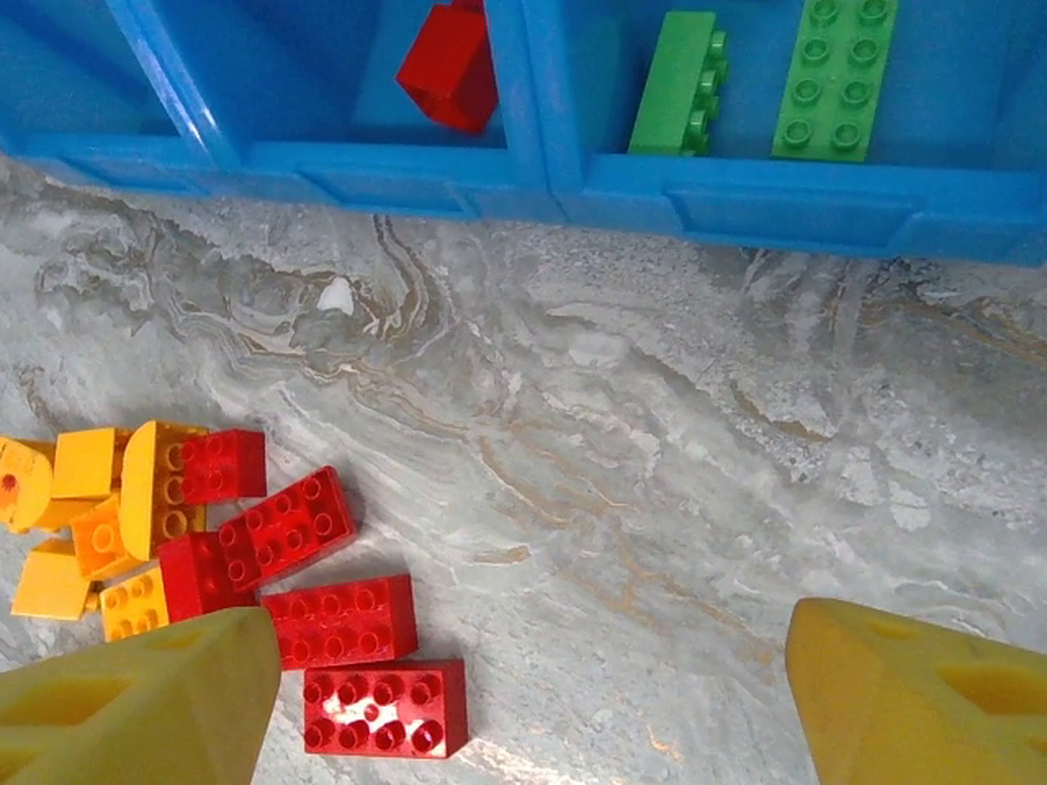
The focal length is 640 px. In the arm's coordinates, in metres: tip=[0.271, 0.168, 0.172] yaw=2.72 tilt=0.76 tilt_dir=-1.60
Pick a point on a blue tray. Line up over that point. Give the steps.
Blue tray: pixel (769, 211)
Where the gripper would land: (675, 582)
Error right in the image ≈ 0.045 m
Error up in the image ≈ 0.115 m
Image right, in the arm's axes = (cos(yaw), sin(yaw)) = (cos(2.72), sin(2.72)) = (-0.912, 0.409)
Image up, in the arm's axes = (-sin(yaw), cos(yaw)) = (-0.409, -0.912)
Move = error right × image right + error up × image up = 0.045 × (-0.912, 0.409) + 0.115 × (-0.409, -0.912) = (-0.088, -0.086) m
New position = tip + move = (0.271, 0.168) + (-0.088, -0.086) = (0.183, 0.082) m
Length of the move = √((-0.088)² + (-0.086)²) = 0.123 m
Already lined up (within 0.02 m)? 0.123 ≥ 0.02, so no
